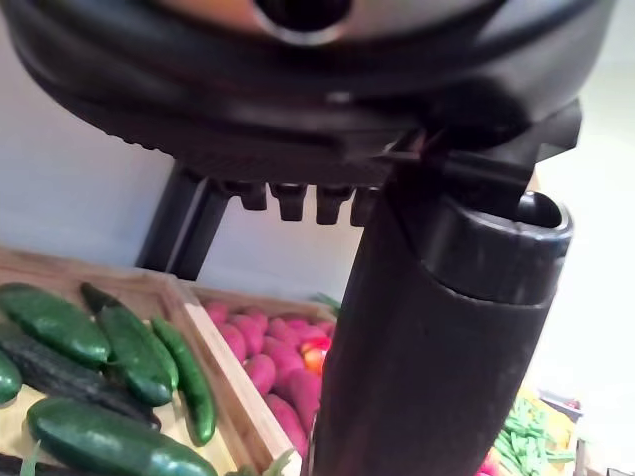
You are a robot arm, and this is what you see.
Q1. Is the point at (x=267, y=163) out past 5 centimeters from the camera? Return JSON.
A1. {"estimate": true}

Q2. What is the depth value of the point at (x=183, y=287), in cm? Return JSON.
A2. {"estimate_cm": 55.3}

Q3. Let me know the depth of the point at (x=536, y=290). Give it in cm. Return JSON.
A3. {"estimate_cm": 4.4}

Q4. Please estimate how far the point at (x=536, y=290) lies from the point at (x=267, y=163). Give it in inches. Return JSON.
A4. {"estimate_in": 2.1}

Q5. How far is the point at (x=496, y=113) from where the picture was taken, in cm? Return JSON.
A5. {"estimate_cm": 4.6}

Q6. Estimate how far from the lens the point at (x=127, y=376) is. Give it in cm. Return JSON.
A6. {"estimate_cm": 31.3}

